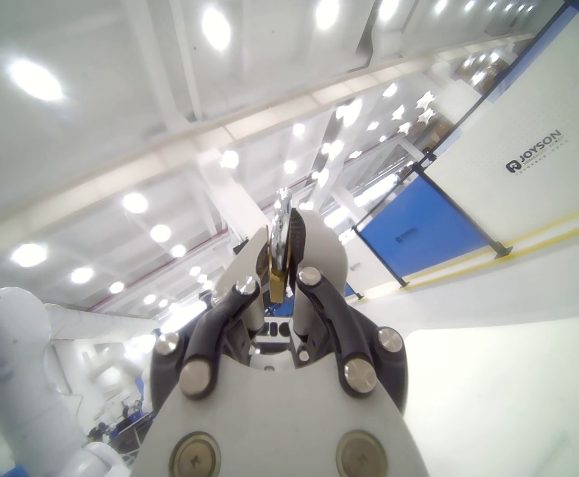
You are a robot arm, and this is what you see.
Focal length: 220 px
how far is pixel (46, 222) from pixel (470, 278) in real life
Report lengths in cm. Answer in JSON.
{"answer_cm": 447.9}
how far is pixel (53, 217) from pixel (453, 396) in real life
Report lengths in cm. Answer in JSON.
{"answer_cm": 351.5}
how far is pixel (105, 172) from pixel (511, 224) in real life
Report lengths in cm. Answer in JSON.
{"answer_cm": 425.3}
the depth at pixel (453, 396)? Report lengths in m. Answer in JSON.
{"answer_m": 0.343}
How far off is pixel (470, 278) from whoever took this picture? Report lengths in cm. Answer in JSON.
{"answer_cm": 199.5}
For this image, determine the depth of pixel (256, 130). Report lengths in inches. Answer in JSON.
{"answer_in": 118.5}
